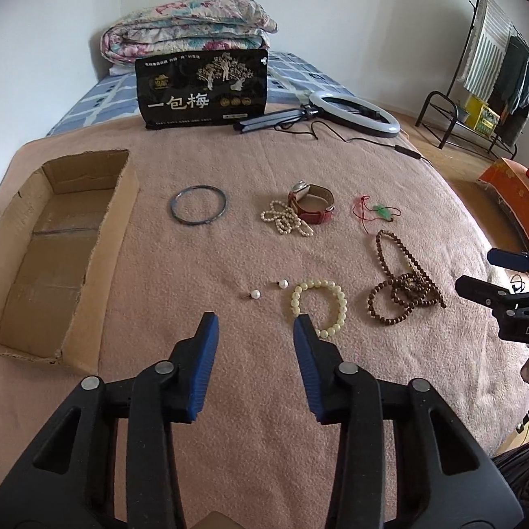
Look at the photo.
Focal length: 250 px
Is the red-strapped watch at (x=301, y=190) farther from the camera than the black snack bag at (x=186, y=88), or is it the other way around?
That would be the black snack bag.
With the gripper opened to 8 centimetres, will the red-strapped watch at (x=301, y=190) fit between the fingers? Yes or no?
Yes
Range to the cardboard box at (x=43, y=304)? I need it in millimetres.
Approximately 198 millimetres.
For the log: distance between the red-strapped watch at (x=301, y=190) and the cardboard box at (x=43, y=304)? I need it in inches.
13.4 inches
